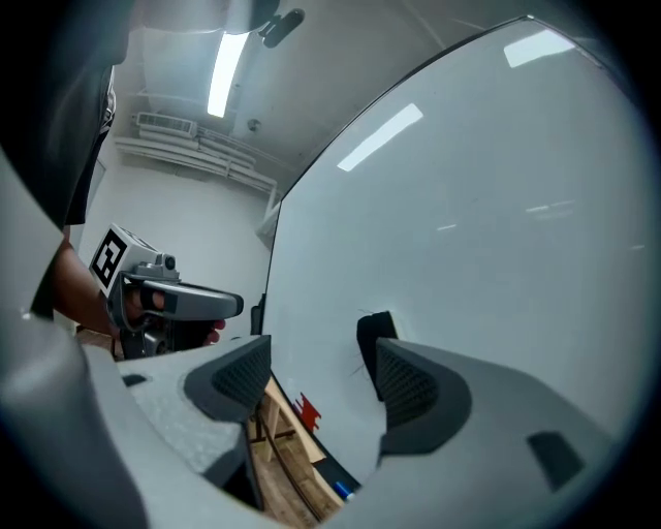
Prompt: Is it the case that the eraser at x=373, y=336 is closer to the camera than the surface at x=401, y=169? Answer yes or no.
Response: Yes.

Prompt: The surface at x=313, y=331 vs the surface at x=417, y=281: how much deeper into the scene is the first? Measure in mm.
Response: 189

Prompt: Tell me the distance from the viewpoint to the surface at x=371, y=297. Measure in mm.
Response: 257

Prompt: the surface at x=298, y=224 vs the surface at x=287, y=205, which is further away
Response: surface at x=287, y=205

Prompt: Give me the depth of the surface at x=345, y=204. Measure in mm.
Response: 364

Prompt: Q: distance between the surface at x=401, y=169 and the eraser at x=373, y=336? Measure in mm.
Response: 279

